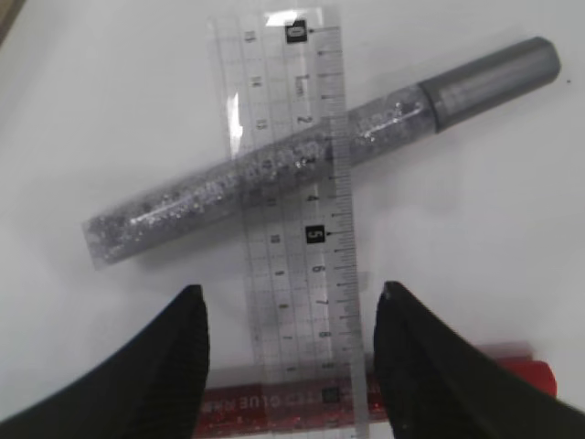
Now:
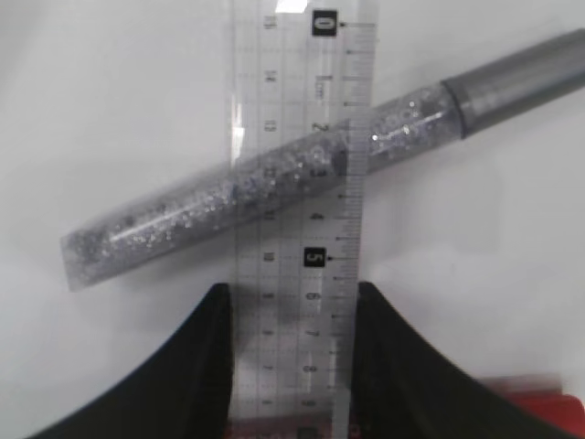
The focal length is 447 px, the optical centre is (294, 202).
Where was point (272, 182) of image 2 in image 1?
[273, 173]
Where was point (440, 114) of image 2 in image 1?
[416, 112]
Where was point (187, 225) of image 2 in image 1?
[199, 211]
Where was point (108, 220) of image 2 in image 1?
[127, 207]
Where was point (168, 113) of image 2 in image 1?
[180, 113]
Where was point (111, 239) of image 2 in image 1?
[132, 223]
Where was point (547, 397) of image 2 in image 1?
[518, 362]
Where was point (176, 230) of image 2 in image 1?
[190, 215]
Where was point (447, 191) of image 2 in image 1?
[426, 180]
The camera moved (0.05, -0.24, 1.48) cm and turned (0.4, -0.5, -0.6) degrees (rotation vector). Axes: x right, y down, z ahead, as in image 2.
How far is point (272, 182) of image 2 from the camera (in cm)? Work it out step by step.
In image 1: (273, 173)
Lens distortion: small
Corrected for the turn = (273, 173) rotated by (-0.4, 0.5, 0.6) degrees = (277, 176)
Parallax in y = 176 - 182 = -6 px, too small to triangulate
Depth by eye: about 9.6 cm
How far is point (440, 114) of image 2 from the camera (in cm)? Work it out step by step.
In image 1: (416, 112)
Lens distortion: small
Corrected for the turn = (416, 112) rotated by (-0.4, 0.5, 0.6) degrees = (421, 116)
Parallax in x = 421 - 440 = -19 px
Pixels from centre = 421 - 294 = 127 px
Depth = (focal length * move right - pixels from centre * move ahead) / parallax = (447 * 0.05 - 127 * 1.48) / (-19) = (22.35 - 187.96) / (-19) = -165.61 / (-19) = 8.7 cm
